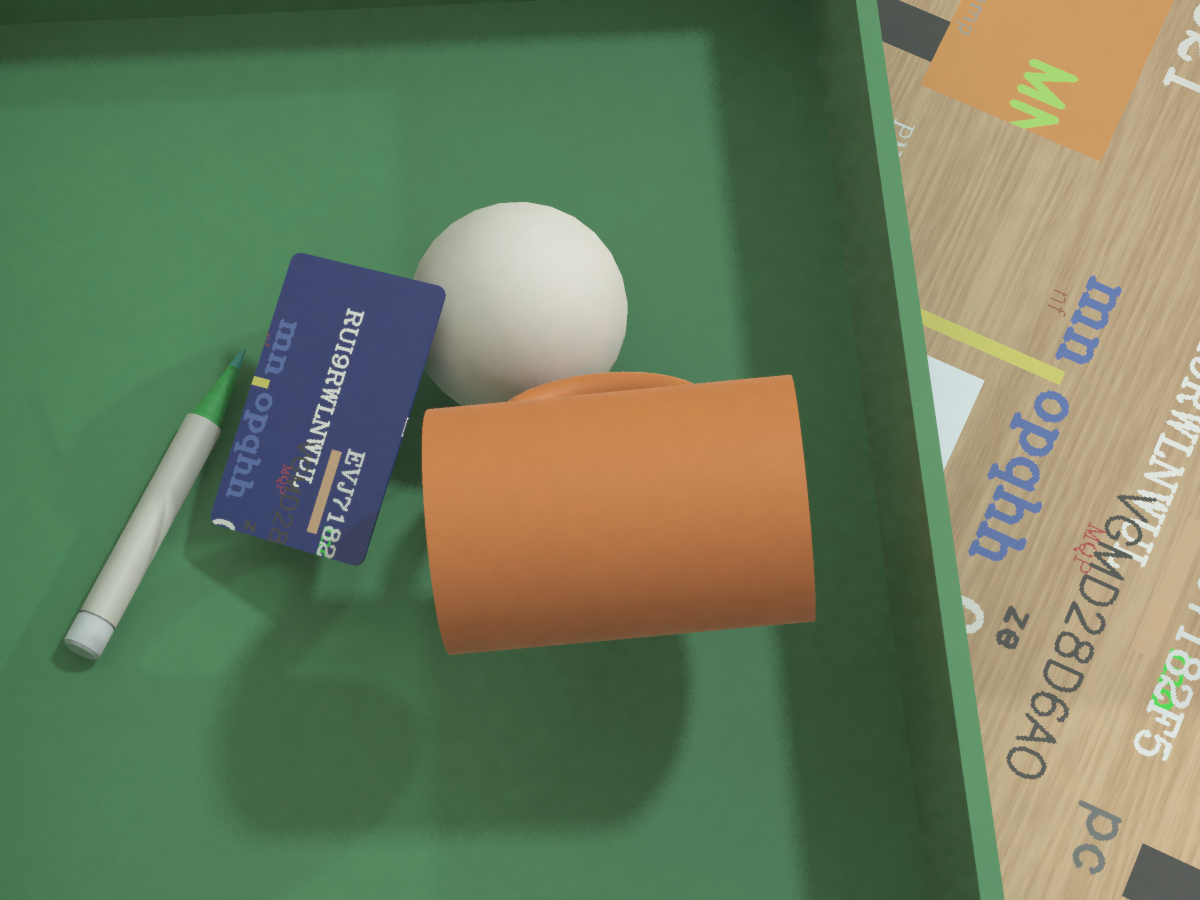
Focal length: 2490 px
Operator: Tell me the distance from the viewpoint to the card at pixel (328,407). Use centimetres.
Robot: The camera is 74.0 cm from the card at pixel (328,407).
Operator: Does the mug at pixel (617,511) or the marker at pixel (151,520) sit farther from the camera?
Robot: The marker, it's more distant.
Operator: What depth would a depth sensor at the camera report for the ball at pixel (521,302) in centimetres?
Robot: I'd estimate 72.6 cm.
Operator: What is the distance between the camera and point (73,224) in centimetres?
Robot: Roughly 80.1 cm.
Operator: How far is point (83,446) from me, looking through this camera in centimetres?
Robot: Maybe 77.2 cm.
